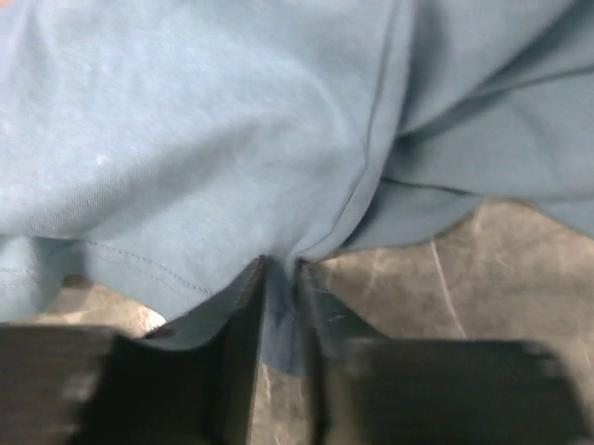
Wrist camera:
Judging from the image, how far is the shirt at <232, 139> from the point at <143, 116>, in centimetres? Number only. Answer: 3.1
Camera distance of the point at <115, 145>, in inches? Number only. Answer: 4.8
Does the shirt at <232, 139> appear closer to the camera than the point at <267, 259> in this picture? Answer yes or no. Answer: yes
